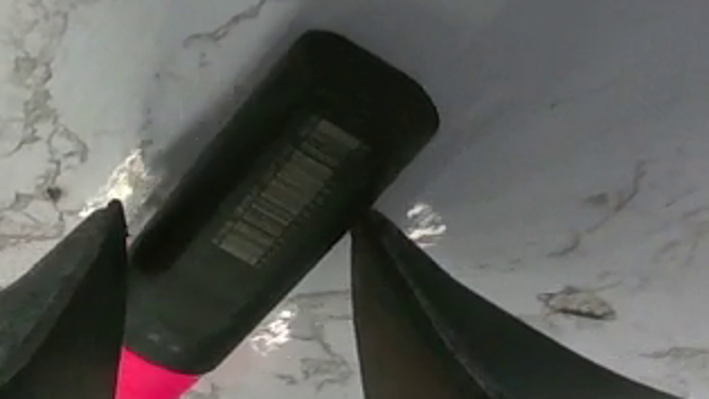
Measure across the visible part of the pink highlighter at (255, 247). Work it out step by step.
Physical size: about 2.6 cm
Edges: (182, 181), (296, 283)
Size in the image = sqrt((296 - 182)^2 + (283 - 181)^2) = 153 px
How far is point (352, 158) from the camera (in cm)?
12.8
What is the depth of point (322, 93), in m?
0.12
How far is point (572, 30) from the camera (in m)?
0.12
